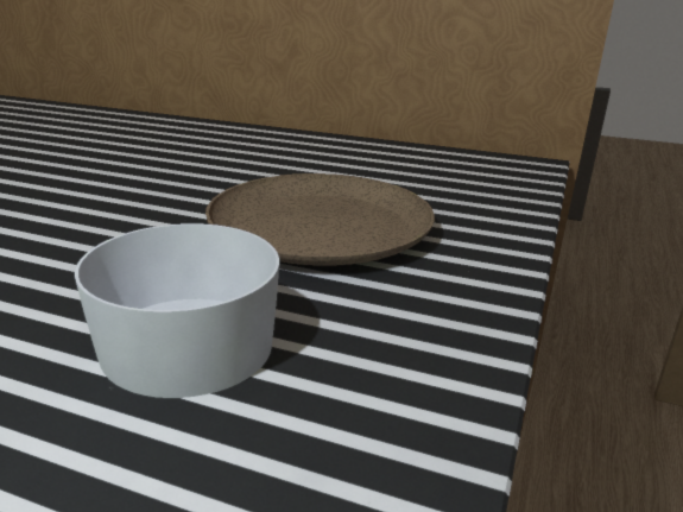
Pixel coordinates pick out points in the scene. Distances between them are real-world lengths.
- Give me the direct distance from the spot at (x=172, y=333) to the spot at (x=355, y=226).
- 0.253 meters
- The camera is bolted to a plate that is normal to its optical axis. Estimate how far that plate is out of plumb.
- 25°
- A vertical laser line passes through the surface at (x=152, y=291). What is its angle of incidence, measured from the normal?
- 84°
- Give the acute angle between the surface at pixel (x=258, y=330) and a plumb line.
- 5°
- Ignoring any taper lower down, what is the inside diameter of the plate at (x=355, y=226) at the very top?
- 0.178 meters
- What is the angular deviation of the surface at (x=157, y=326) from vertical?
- 4°
